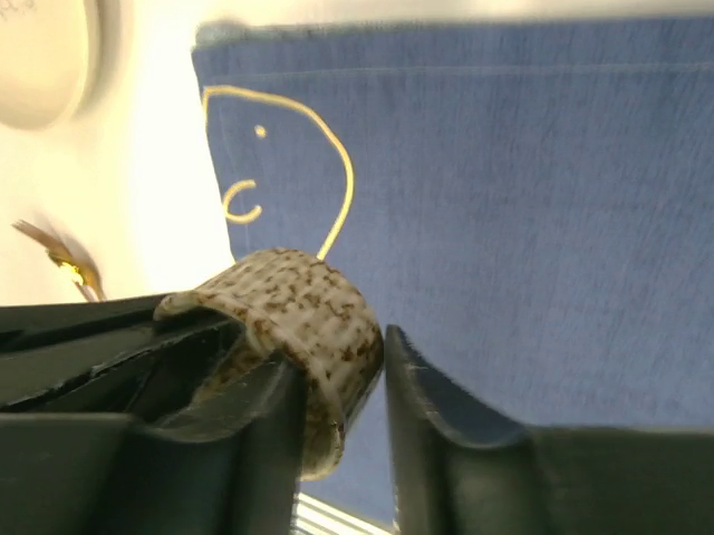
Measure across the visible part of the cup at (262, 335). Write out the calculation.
Actual span ≈ 5.9 cm
Edge pixels: (193, 288), (362, 404)
Span in the image = √((362 − 193)² + (404 − 288)²) = 205 px
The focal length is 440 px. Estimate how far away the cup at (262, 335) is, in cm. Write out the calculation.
Depth = focal length × actual span / span in the image = 440 × 5.9 / 205 = 12.7 cm
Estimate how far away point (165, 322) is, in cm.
13.2
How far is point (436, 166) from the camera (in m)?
0.248
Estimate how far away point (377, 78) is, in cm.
23.8
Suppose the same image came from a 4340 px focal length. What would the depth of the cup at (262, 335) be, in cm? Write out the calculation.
Depth = focal length × actual span / span in the image = 4340 × 5.9 / 205 = 124.9 cm
